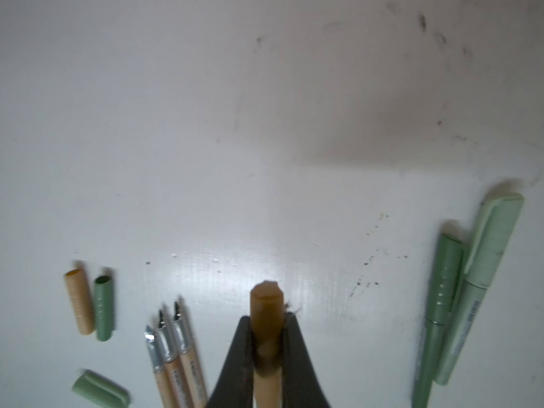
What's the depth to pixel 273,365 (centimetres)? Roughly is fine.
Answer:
9
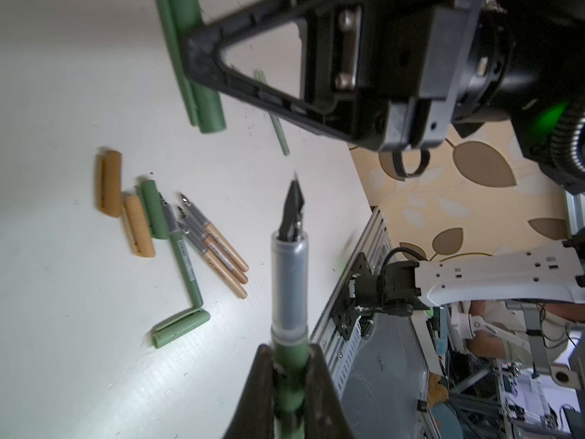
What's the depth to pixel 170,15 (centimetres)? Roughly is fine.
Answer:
9
